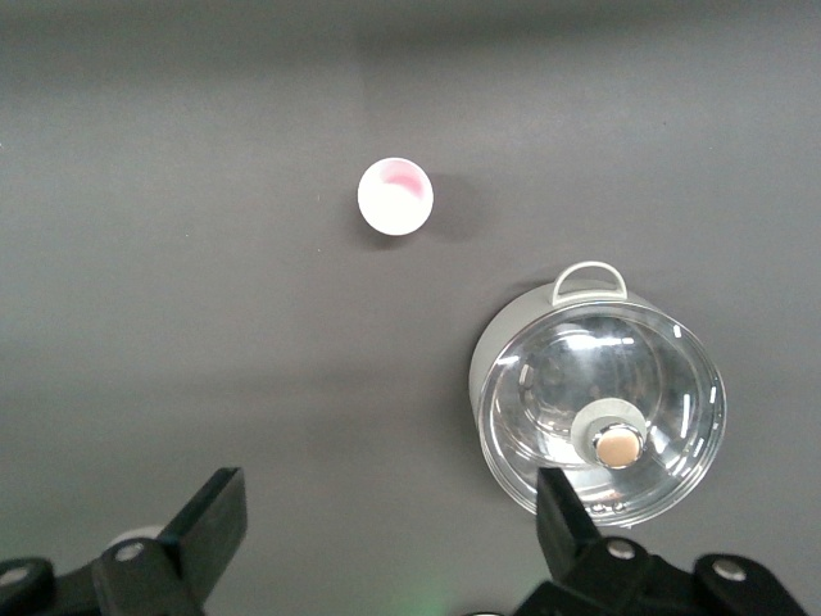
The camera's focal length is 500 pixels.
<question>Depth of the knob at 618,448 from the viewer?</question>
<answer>433 millimeters</answer>
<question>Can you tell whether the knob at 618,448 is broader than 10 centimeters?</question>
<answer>no</answer>
